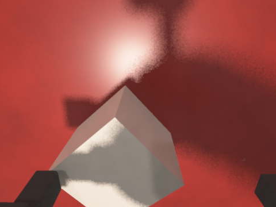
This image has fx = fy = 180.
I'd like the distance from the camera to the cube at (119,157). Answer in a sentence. The depth is 10.1 cm.
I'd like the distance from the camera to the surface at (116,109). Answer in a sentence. The surface at (116,109) sits about 10.2 cm away.
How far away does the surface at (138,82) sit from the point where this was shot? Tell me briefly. 14.5 cm.
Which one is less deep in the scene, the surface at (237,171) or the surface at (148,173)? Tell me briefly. The surface at (148,173), I think.
